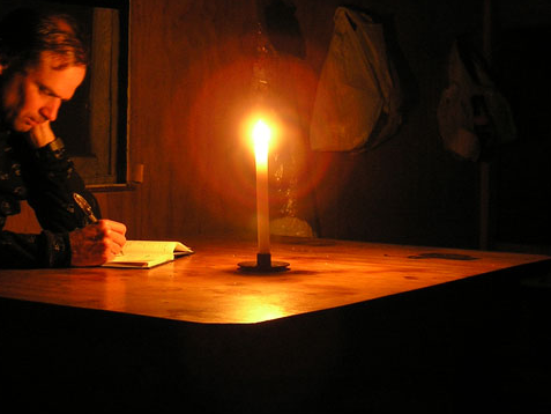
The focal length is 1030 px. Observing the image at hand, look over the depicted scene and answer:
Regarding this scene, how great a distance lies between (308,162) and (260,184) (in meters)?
2.48

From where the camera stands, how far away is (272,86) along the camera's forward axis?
4.31 meters

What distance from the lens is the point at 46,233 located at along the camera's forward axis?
230 cm

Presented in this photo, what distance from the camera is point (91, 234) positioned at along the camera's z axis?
7.65ft

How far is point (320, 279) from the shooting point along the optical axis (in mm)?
2183

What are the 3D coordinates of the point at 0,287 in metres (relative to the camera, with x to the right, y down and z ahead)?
(-0.52, 0.15, 1.94)

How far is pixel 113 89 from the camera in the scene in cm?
353

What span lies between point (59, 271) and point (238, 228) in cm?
197

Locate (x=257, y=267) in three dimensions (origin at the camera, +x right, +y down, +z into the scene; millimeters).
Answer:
(-41, 135, 2296)

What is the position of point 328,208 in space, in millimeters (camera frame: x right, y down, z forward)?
(251, 8, 4844)

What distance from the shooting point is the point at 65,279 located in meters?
2.09

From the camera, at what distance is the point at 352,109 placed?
173 inches

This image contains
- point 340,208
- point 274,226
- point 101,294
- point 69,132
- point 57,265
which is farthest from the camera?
point 340,208

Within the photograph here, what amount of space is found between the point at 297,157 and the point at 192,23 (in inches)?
35.4

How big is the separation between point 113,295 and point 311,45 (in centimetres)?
287

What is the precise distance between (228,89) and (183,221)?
1.90ft

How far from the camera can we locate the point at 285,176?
4.45 meters

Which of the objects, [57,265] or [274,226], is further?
[274,226]

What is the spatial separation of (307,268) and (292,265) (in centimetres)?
7

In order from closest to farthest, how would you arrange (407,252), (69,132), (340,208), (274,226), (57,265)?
(57,265) → (407,252) → (69,132) → (274,226) → (340,208)

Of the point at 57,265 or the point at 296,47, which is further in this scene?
the point at 296,47

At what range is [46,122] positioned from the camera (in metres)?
2.75
